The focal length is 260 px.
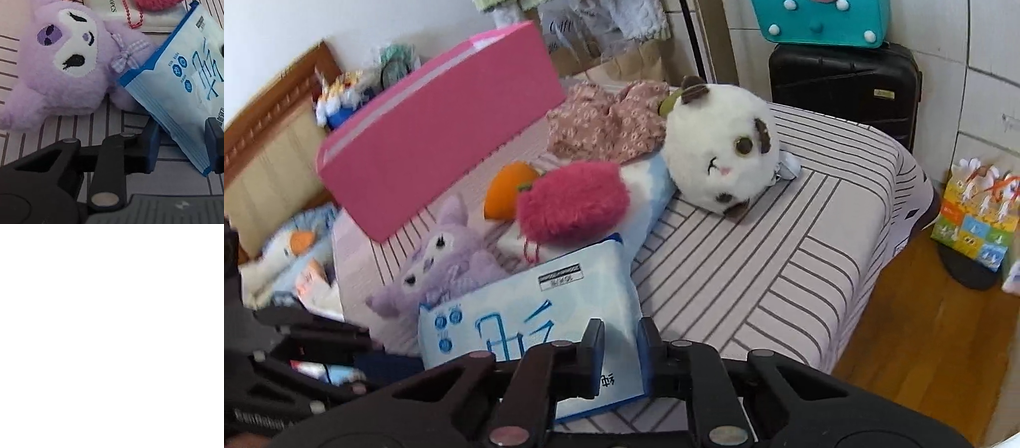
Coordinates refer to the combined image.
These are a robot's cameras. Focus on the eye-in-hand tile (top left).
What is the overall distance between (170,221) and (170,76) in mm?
107

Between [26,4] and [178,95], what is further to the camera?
[26,4]

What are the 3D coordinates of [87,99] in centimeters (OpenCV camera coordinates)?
(-1.4, -0.7, 14.8)

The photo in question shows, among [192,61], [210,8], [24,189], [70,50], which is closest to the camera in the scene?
[24,189]

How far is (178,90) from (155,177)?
0.06 meters

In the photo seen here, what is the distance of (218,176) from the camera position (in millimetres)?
164

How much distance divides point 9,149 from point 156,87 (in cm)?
9.3

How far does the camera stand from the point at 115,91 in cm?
16.1

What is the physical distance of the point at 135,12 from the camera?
20.3cm

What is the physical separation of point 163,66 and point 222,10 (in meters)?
0.18

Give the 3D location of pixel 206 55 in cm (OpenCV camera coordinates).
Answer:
(6.8, -4.1, 18.1)

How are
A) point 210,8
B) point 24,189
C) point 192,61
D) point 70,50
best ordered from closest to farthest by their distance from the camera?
point 24,189 < point 70,50 < point 192,61 < point 210,8

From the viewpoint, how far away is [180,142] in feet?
0.51

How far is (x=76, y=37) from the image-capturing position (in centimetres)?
14.8

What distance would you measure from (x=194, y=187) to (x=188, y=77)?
71 millimetres

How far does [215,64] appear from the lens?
7.33 inches

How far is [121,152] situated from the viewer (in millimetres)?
97

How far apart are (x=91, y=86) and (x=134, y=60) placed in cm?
3.4

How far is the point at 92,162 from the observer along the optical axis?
100 millimetres

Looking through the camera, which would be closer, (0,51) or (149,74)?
(149,74)

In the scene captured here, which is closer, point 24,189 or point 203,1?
point 24,189

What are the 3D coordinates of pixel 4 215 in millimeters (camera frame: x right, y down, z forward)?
(-29, 27, 60)

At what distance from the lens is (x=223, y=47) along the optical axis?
0.657ft
